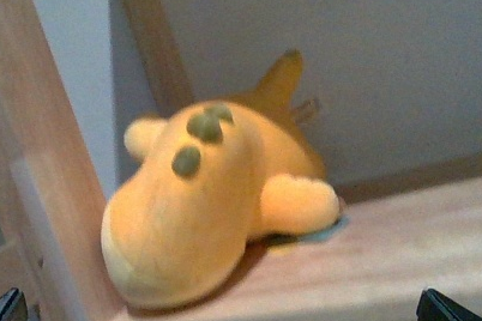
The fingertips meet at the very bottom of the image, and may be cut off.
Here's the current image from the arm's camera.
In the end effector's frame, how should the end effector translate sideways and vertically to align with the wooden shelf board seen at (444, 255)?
0.144 m right, 0.095 m down
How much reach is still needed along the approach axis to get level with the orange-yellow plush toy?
0.178 m
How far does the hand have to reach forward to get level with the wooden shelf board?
0.146 m
